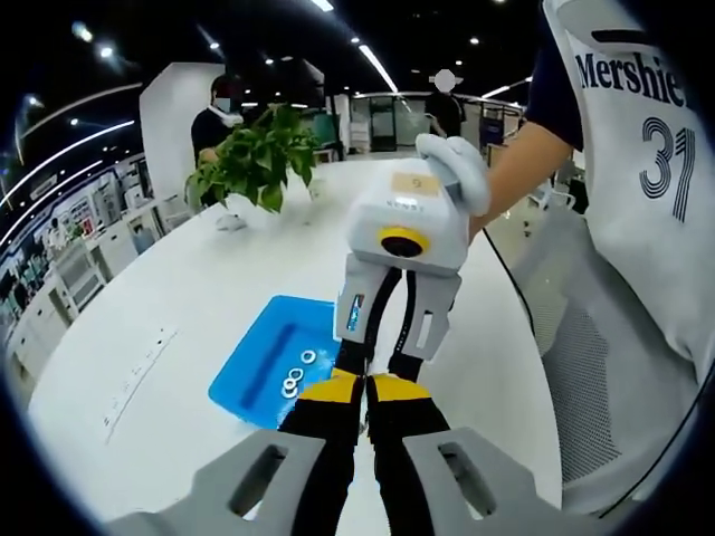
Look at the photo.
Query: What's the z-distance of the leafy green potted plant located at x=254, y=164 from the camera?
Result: 490 mm
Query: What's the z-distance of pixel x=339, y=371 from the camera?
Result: 155 mm
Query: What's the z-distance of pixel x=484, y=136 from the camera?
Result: 4762 mm
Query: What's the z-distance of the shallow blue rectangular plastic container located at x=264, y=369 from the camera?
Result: 262 mm
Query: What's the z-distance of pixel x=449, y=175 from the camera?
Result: 121 mm
